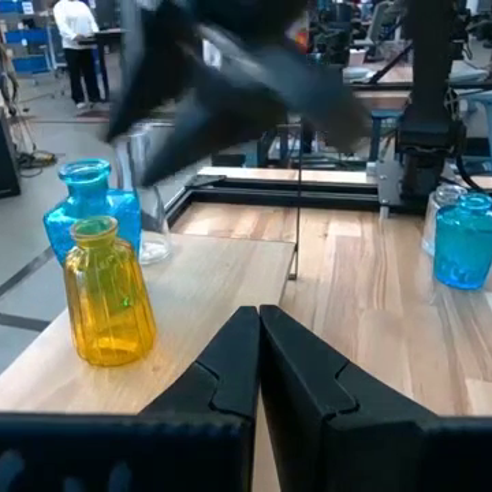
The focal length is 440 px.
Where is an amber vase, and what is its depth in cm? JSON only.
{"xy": [110, 295], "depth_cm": 33.0}
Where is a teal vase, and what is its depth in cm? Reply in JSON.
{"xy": [94, 205], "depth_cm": 38.7}
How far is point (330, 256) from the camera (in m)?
0.574
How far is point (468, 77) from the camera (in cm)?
177.8
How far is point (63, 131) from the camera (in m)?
4.716
